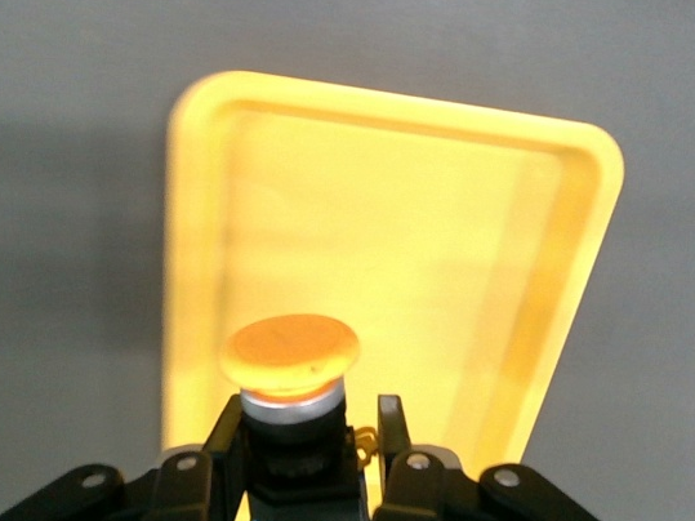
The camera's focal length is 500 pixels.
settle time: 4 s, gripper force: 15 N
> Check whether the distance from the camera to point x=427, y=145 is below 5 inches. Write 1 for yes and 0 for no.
0
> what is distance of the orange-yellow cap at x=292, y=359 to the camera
Close to 5.0 inches.
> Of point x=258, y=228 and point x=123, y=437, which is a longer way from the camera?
I'd go with point x=123, y=437.
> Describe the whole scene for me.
A bright yellow tray with rounded corners and a raised rim lies on a plain grey surface. In front of it, black gripper fingers with visible screws come in from the bottom edge, around a black part with a silver collar and a round orange-yellow top. The picture is a bit blurry.
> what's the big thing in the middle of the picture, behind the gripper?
A yellow tray
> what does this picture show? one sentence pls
A wrist-camera view of a black gripper at a black part with a round orange-yellow cap, with a yellow tray behind it on a grey surface.
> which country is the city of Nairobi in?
Kenya
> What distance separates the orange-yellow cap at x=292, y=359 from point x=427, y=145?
Just about 8.6 inches.
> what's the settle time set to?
The settle time is 4 s.
